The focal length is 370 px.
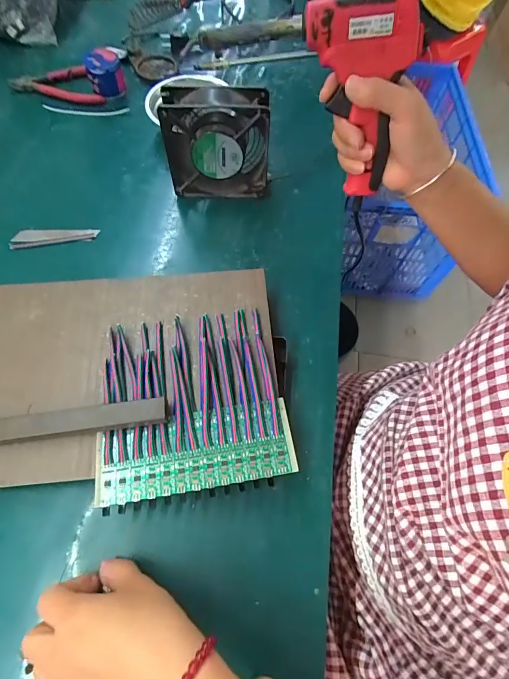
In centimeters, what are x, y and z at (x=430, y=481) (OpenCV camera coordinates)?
(14.8, 12.0, 31.0)

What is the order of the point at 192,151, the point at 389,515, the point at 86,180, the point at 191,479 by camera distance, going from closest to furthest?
the point at 191,479
the point at 389,515
the point at 192,151
the point at 86,180

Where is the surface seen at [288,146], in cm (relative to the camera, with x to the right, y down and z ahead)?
(5.2, -29.3, 56.1)

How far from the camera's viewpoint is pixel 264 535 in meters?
0.32

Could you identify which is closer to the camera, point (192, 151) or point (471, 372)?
point (471, 372)

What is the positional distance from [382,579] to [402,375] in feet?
0.83

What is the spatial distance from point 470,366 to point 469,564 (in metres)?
0.14

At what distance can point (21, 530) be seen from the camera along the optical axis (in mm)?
316

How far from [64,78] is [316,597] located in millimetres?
761

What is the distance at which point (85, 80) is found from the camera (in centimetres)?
56.8

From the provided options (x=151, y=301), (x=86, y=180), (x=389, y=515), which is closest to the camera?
(x=389, y=515)

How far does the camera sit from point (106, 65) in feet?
1.77

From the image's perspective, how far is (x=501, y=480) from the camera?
0.693 feet

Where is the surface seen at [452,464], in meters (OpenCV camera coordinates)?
(0.134, 0.085, 0.250)

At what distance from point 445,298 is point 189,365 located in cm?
104.5

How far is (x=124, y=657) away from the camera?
0.22 meters

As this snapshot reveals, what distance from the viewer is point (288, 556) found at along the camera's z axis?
1.018 ft

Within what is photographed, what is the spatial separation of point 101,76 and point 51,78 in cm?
9.4

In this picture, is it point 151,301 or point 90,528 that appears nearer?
point 90,528

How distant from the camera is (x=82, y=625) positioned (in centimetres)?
22.9

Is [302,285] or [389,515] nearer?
[389,515]

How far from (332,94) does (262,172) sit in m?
0.16

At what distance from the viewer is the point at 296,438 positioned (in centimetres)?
34.8
